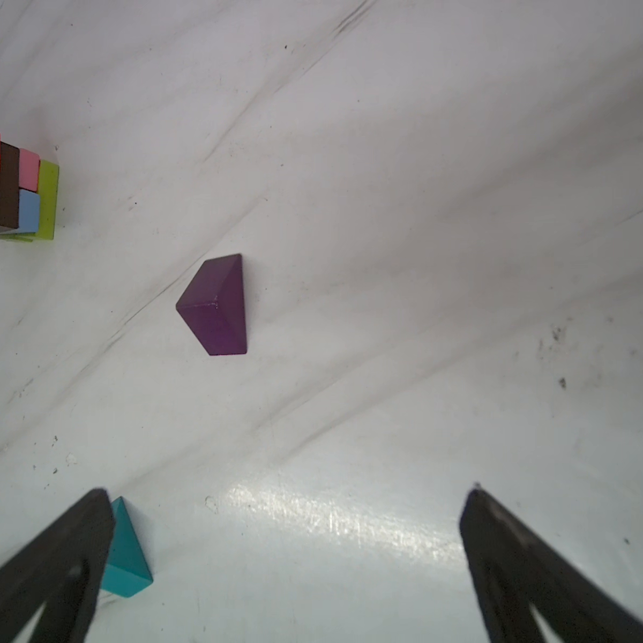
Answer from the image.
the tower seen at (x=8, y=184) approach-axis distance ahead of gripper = 22 centimetres.
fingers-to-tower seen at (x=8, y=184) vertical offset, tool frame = Up 4 centimetres.
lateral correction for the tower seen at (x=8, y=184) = Left.
